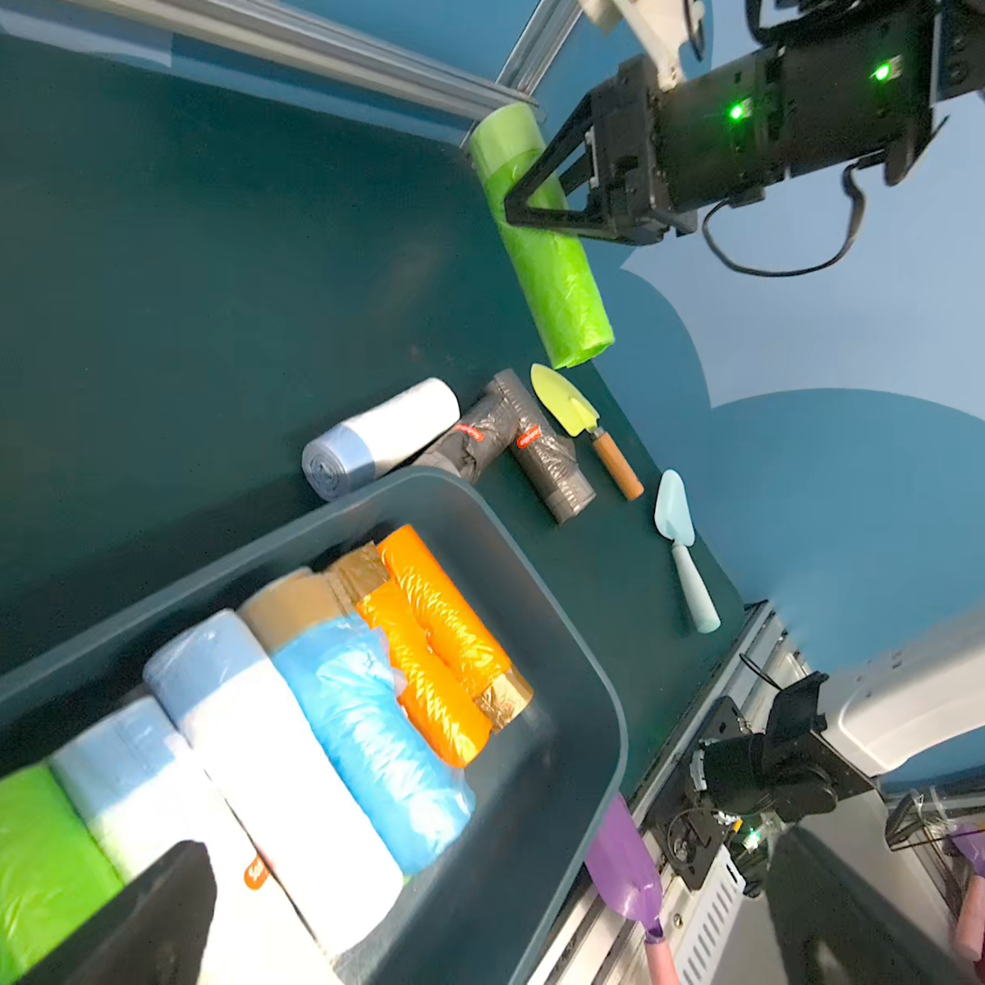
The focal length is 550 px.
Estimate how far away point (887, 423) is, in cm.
61.2
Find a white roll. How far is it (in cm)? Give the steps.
Location: (220, 689)
Opposite edges: (183, 633), (376, 924)
Apparent span = sqrt((376 - 183)^2 + (924 - 633)^2) = 349 px
Real span: about 14.4 cm
Depth = focal length * real span / apparent span = 550 * 14.4 / 349 = 22.7 cm
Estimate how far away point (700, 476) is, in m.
0.749
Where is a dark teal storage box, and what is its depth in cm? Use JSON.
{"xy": [466, 925], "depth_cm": 32.0}
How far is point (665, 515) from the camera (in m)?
0.667
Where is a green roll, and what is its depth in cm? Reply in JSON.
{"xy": [1, 873], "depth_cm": 17.8}
